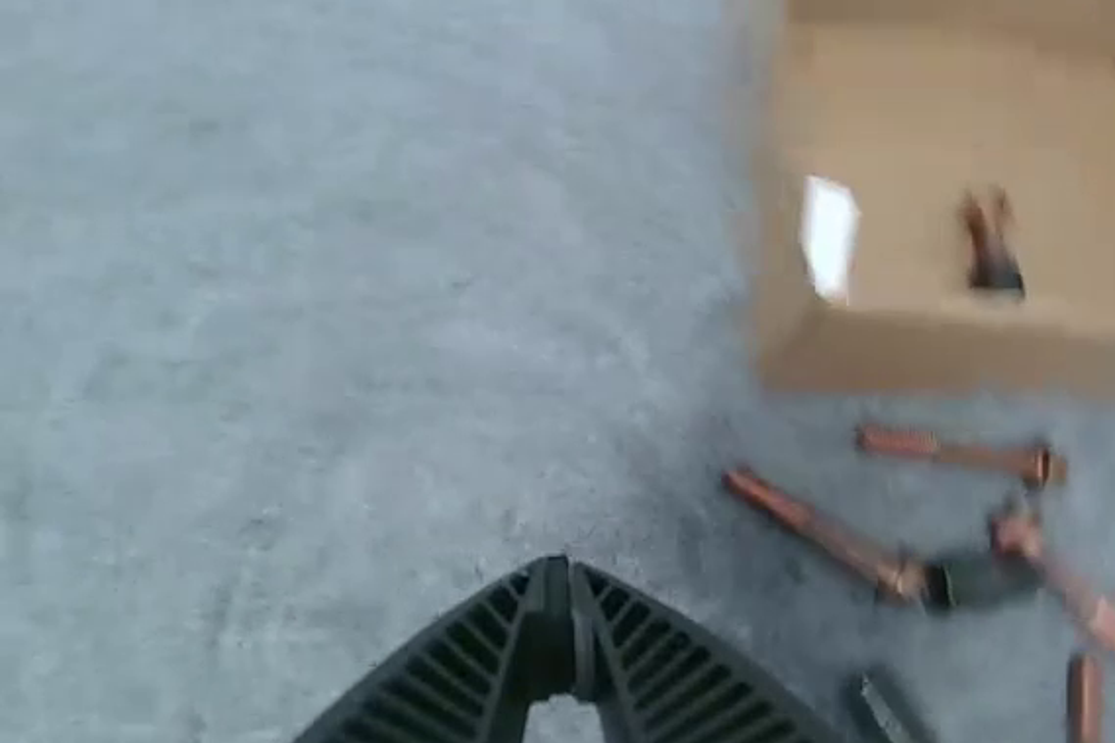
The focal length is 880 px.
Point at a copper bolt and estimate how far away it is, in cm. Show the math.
Location: (1039, 465)
Endpoints: (857, 444), (1067, 468)
Apparent size = √((1067 - 857)² + (468 - 444)²) = 211 px
True size ≈ 7.4 cm
Depth = focal length × true size / apparent size = 880 × 7.4 / 211 = 30.9 cm
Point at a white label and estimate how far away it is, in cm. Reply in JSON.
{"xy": [829, 214], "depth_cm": 35.0}
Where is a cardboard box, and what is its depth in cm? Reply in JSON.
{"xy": [1086, 87], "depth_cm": 40.1}
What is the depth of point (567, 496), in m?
0.296
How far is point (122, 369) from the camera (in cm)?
28.5
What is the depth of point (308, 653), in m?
0.268
